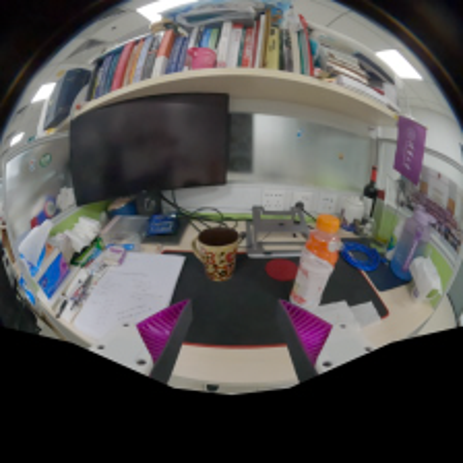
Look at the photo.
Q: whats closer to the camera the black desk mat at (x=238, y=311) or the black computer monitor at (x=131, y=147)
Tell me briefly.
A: Closer: the black desk mat
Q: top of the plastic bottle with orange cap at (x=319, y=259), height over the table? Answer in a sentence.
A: Its top is 20.4 centimeters up.
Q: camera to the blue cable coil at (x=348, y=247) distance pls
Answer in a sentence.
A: It's about 52.5 centimeters away.
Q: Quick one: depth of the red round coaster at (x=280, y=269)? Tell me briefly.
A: 45.0 centimeters from the camera.
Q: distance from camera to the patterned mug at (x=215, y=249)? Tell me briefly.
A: 35.4 centimeters, roughly.
